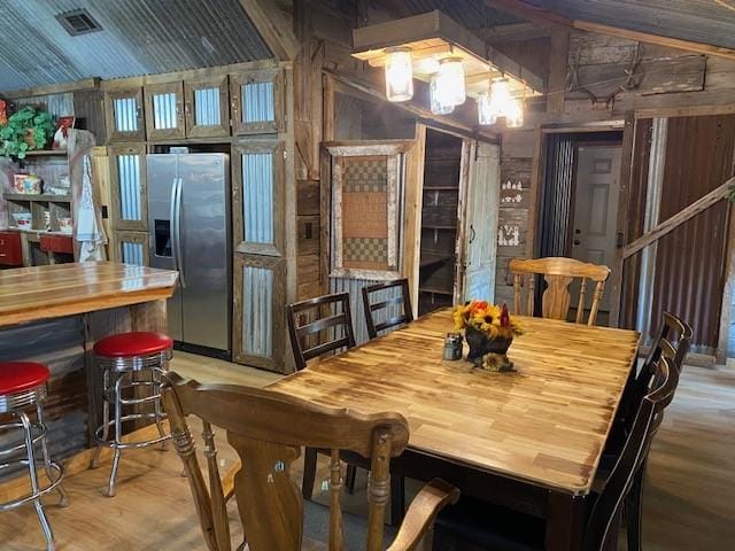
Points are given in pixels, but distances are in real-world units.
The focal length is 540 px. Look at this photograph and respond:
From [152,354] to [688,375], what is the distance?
163 inches

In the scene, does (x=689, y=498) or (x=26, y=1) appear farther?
(x=26, y=1)

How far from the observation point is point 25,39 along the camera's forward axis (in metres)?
4.90

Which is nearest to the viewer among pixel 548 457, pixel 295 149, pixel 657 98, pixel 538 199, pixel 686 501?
pixel 548 457

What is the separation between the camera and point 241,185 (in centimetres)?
434

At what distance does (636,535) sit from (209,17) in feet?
13.2

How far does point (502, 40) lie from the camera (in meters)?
5.53

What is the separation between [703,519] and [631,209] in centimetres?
314

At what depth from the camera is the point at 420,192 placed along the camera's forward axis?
3922mm

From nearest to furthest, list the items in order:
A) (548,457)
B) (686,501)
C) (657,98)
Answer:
(548,457) < (686,501) < (657,98)

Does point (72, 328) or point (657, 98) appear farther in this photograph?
point (657, 98)

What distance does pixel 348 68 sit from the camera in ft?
14.6

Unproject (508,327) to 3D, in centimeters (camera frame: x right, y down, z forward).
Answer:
(55, 20, 210)

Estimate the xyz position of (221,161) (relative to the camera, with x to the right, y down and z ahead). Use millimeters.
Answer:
(-1179, -920, 4316)

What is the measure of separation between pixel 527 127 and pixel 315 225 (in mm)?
2663

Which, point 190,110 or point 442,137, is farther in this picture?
point 442,137

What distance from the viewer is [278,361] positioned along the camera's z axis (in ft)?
14.0

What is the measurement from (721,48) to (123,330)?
154 inches

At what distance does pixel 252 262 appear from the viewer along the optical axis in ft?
14.3

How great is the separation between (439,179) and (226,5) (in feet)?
9.39

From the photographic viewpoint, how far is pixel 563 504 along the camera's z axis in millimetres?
1277

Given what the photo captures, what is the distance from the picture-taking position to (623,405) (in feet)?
8.00

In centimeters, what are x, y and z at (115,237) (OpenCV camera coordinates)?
(-240, -37, 511)
